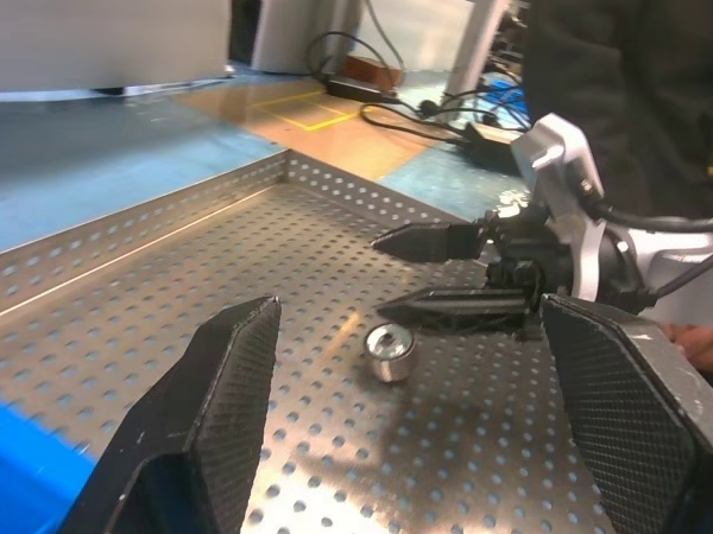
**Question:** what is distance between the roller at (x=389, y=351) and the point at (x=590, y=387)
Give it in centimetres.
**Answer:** 22.1cm

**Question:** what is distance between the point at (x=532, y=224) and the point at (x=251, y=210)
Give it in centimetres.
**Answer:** 28.5cm

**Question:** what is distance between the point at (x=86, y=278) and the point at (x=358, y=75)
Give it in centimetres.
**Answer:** 88.2cm

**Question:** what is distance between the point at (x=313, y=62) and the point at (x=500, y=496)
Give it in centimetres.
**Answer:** 98.9cm

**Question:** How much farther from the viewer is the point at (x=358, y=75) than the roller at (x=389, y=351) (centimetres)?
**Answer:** 75.5cm

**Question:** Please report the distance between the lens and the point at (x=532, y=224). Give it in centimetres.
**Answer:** 27.4cm

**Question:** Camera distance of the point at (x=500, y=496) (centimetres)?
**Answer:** 25.0cm

